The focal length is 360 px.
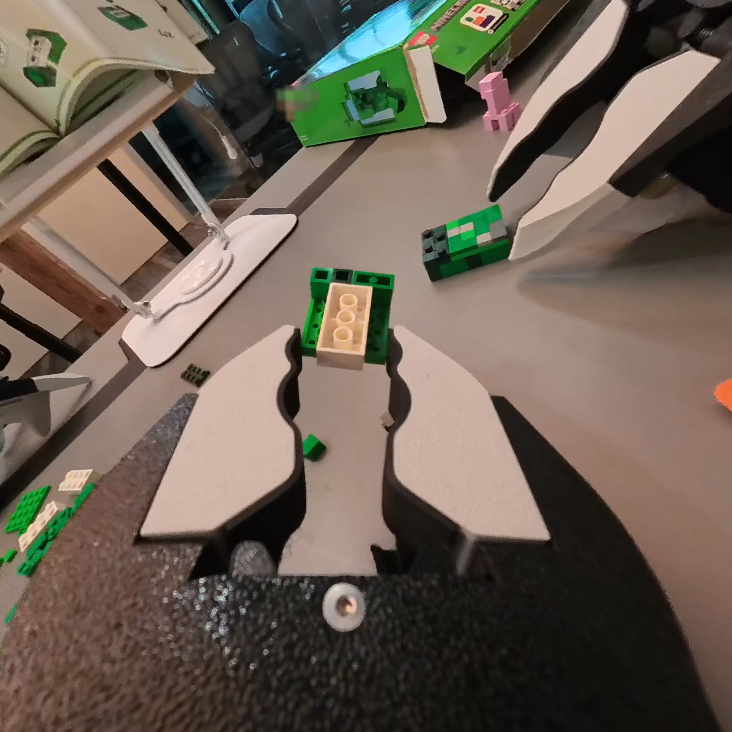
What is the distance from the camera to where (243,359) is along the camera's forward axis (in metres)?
0.104

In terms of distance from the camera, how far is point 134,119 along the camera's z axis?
306 millimetres

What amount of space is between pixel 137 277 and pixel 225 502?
12.365ft

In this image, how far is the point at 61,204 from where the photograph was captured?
271.7cm

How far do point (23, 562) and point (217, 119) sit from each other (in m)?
3.679

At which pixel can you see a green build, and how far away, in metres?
(376, 312), 0.139 metres

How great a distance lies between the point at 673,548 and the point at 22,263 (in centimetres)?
253.9

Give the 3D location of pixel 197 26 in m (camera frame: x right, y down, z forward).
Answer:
(-0.172, -0.345, 0.344)

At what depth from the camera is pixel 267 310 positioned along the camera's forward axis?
0.307 m

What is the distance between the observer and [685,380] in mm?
140

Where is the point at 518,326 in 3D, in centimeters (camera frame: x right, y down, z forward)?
(7.4, -2.0, 18.5)

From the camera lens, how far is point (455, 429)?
86 mm

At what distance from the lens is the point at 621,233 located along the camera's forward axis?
0.190 meters

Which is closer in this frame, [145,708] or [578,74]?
[145,708]

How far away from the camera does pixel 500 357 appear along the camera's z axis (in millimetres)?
179

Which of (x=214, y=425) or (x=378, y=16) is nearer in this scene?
(x=214, y=425)

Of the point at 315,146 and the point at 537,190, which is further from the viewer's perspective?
the point at 315,146

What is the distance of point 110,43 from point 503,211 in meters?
0.321
